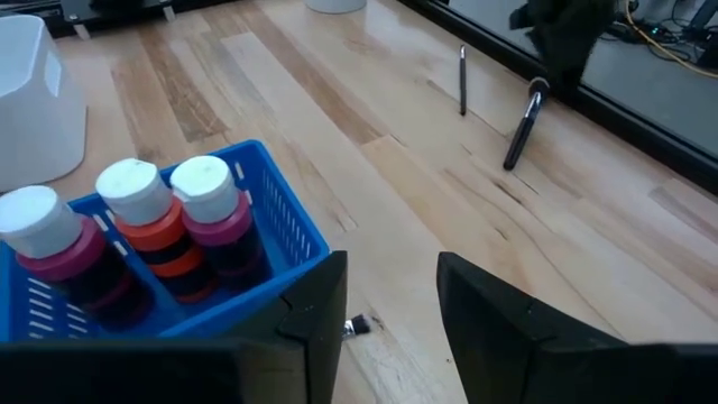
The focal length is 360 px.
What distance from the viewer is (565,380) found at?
0.051 m

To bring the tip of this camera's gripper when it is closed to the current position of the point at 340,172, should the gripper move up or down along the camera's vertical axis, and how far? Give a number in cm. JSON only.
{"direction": "up", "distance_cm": 4.7}

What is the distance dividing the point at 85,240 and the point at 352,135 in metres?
0.230

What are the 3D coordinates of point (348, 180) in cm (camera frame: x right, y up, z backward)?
(-1.0, 2.1, -31.1)

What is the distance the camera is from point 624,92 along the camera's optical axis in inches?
75.82

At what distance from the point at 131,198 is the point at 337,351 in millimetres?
130

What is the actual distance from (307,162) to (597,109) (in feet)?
0.955

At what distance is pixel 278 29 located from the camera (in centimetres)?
48.7

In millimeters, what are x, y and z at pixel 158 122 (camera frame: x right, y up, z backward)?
(-198, 81, -358)

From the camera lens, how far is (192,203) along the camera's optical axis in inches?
6.69

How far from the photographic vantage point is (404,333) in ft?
0.747

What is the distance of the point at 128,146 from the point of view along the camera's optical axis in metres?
0.336

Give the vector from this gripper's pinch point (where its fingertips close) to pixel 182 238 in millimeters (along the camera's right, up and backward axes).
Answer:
(-105, 1, -84)

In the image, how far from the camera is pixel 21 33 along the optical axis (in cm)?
32.7

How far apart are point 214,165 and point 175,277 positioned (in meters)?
0.078

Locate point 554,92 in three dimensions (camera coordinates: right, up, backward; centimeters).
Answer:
(21.1, 12.1, -39.1)

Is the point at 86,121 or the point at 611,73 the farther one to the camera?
the point at 611,73

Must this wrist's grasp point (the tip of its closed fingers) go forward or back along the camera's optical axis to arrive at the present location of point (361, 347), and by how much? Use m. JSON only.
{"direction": "forward", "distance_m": 0.113}

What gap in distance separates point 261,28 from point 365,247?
0.373 meters

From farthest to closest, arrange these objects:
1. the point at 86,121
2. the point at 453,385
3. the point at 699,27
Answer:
the point at 699,27, the point at 86,121, the point at 453,385

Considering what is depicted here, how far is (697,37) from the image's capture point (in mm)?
2200

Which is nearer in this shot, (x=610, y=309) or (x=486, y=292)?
(x=486, y=292)

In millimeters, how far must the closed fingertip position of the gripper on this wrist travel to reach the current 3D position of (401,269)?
151

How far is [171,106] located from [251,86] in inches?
3.34

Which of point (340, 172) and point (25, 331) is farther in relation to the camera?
point (340, 172)

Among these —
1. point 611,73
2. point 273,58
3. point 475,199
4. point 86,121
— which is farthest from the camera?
point 611,73

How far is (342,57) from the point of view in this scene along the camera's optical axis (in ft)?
1.449
